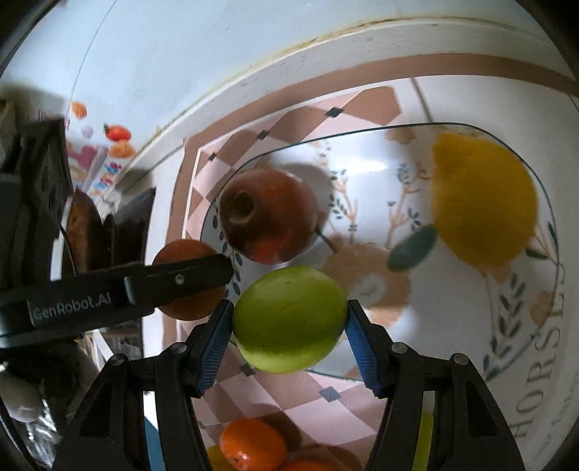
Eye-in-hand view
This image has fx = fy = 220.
Compared with the spot at column 377, row 419, is the spot at column 389, row 99 closer to the camera? Return a boolean.
false
So how far away from us is the spot at column 242, row 223 in this picture? Answer in m. A rough figure will do. Leave out the unit.
0.12
Do you think the spot at column 309, row 255 or the spot at column 265, row 279 is closer to the camera?
spot at column 265, row 279
From this vantage point, how far off is the spot at column 387, row 118? Answer in m. A rough figure will do. Leave out the unit.
0.15
how far away is the spot at column 286, row 156 from the camera in this shot
Answer in m. A rough figure will do. Leave out the unit.
0.17
Kindly provide the distance between the spot at column 309, row 255 and the spot at column 377, row 419. Answer in m. A rough figure will do. Leave out the unit.
0.14
Roughly how far is the spot at column 286, row 156 from the spot at column 265, row 279 in the actual scene? Answer in m. A rough figure will do. Leave out the unit.
0.11
